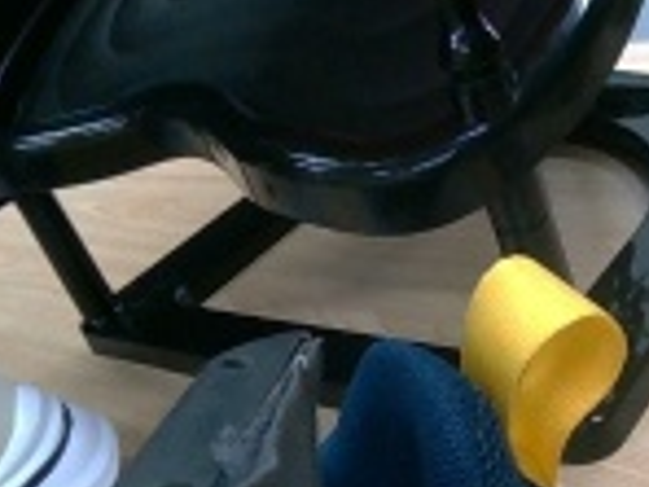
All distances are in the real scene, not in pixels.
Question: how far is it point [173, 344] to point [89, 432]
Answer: Approximately 7.6 centimeters

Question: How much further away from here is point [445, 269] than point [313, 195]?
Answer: Approximately 13.9 centimeters

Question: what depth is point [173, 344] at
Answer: Approximately 40.2 centimeters

